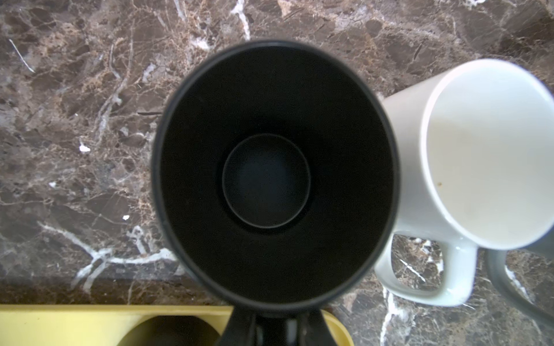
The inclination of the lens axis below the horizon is 82°.
